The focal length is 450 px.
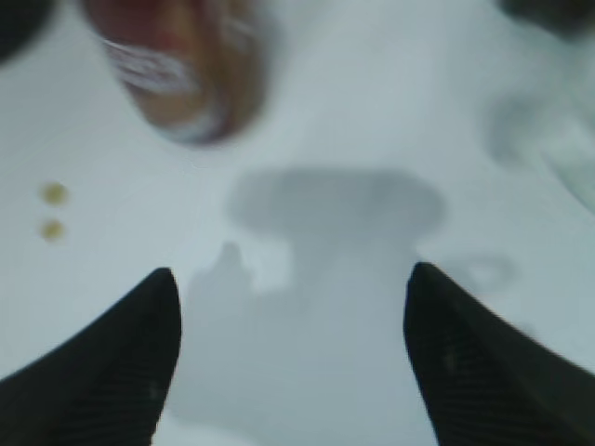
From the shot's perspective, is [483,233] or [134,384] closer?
[134,384]

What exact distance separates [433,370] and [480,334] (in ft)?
0.074

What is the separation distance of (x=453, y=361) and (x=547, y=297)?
80mm

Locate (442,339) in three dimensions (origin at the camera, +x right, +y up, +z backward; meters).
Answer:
(0.030, -0.028, -0.096)

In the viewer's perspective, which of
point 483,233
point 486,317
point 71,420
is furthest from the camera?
point 483,233

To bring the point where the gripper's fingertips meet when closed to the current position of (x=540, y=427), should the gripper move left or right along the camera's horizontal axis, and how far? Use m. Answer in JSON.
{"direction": "right", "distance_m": 0.033}

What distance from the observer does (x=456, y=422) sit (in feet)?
0.297

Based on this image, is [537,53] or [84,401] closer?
[84,401]

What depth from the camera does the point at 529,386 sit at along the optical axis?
0.222 feet

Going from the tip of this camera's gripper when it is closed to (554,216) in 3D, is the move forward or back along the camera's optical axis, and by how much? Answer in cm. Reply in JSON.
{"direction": "forward", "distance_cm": 4.5}

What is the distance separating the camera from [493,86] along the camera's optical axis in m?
0.198

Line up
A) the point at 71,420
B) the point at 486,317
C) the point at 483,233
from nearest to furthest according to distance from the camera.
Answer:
the point at 71,420, the point at 486,317, the point at 483,233

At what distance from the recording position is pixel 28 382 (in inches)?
2.80

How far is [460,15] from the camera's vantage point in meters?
0.221

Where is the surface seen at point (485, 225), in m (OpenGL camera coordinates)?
(0.068, -0.007, -0.166)

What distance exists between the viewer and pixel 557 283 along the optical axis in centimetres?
15.4

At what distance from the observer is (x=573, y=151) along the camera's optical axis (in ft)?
0.589

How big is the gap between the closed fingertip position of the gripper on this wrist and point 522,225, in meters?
0.094

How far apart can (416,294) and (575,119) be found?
0.413 feet

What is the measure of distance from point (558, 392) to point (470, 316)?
0.026 metres

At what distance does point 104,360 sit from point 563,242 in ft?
0.496

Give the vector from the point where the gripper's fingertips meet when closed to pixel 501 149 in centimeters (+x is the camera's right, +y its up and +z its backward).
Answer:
(8.1, 4.8, -6.1)

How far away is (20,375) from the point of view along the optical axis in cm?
7.4

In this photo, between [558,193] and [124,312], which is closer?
[124,312]

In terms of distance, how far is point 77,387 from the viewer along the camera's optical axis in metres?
0.070

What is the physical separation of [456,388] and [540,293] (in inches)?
3.17

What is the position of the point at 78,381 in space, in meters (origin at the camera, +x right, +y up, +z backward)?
(-0.034, -0.027, -0.071)
